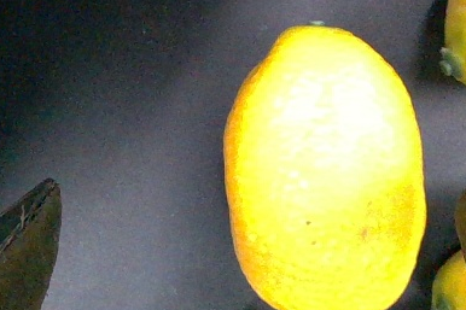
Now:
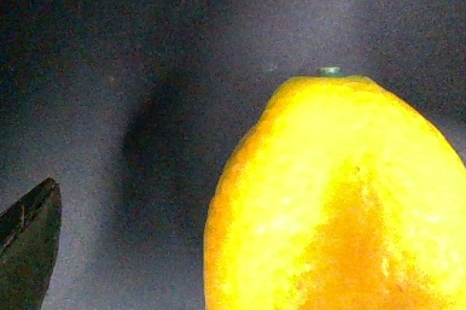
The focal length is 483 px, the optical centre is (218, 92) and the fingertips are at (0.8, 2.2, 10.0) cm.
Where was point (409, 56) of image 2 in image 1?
[369, 24]
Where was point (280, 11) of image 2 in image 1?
out of view
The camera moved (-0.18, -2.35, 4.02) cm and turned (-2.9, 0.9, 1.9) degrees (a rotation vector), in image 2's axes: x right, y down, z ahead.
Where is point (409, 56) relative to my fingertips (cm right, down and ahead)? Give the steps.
In image 1: (369, 24)
Lens distortion: small
With the camera's turn undone = (369, 24) rotated by (2.9, -0.9, -1.9) degrees = (359, -6)
Parallax in y = -6 − 56 = -62 px
Pixels from centre = -6 − 92 = -98 px
Depth = (focal length × move down − pixels from centre × move ahead) / parallax = (483 × (-2.35) − (-98) × 4.02) / (-62) = (-1135.05 − (-393.96)) / (-62) = -741.09 / (-62) = 12.0 cm
Right of the camera = (x − centre x) × depth / focal length = (409 − 218) × 12.0 / 483 = 4.7 cm
Down from the camera = (y − centre y) × depth / focal length = (56 − 92) × 12.0 / 483 = -0.9 cm
Offset = (right, down, depth) − fingertips = (4.7, -0.9, 12.0) − (0.8, 2.2, 10.0) = (3.9, -3.1, 2.0) cm
Between the fingers? no
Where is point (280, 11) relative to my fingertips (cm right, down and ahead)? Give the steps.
In image 1: out of view, so can't triangulate
Depth by eye ≈ 12.2 cm
Right of the camera = (x − centre x) × depth / focal length = (280 − 218) × 12.2 / 483 = 1.6 cm
Down from the camera = (y − centre y) × depth / focal length = (11 − 92) × 12.2 / 483 = -2.0 cm
Offset = (right, down, depth) − fingertips = (1.6, -2.0, 12.2) − (0.8, 2.2, 10.0) = (0.8, -4.2, 2.2) cm
Between the fingers? no
